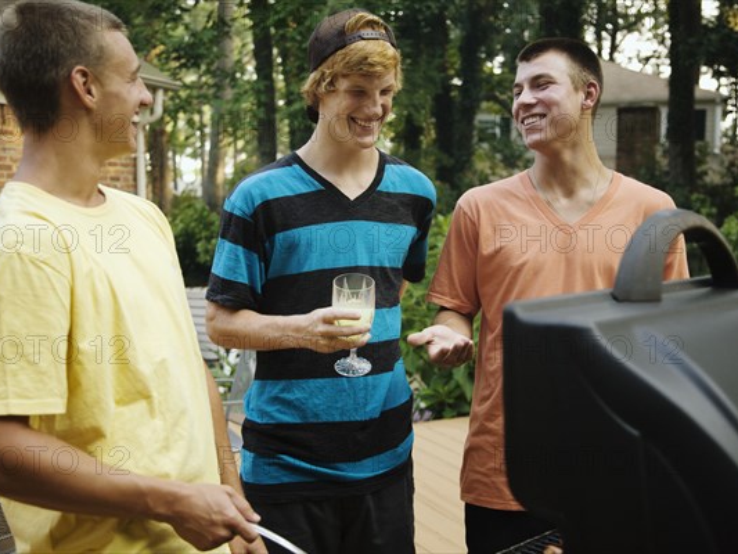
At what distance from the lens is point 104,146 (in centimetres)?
136

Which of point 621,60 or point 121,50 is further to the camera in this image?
point 621,60

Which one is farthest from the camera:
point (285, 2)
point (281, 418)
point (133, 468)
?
point (285, 2)

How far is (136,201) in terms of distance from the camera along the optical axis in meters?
1.55

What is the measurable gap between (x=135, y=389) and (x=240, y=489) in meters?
0.51

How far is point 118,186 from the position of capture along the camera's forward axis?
9.25 m

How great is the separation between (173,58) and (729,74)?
10.3m

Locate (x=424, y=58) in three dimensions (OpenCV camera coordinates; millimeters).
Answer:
(1103, -4348, 16181)

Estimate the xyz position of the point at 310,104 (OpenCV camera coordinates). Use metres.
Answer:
(-0.16, -0.46, 2.17)

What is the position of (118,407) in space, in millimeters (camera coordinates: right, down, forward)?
(-390, 204, 1253)

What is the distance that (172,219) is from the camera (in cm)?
1619

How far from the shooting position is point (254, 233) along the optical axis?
1.93 metres

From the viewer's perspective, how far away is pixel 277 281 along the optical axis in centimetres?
196

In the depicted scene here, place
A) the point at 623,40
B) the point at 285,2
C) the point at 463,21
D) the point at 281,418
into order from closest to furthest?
the point at 281,418
the point at 285,2
the point at 463,21
the point at 623,40

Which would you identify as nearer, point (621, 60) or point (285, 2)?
point (285, 2)

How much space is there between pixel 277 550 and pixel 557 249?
110 centimetres

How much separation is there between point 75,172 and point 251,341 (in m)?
0.70

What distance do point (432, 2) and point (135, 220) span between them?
47.7 ft

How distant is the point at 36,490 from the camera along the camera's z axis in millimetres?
1146

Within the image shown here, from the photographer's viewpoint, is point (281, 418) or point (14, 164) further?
point (14, 164)

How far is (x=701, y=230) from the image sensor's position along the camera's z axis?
0.92 meters

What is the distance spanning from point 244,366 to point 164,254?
11.4 feet

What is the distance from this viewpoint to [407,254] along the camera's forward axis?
2.24m
